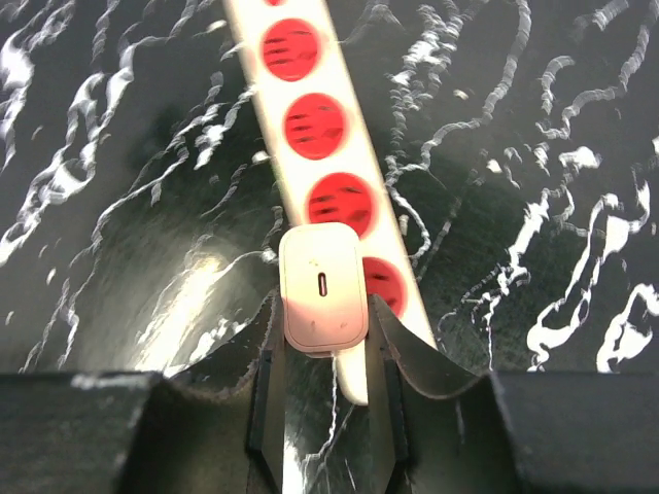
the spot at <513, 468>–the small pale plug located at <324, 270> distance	4.0 inches
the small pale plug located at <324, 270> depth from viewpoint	5.1 inches
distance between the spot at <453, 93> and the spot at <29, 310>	10.7 inches
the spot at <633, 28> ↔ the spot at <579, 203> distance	4.9 inches
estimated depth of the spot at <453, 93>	9.6 inches
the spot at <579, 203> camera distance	9.2 inches
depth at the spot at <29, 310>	8.5 inches
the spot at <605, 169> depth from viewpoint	9.4 inches
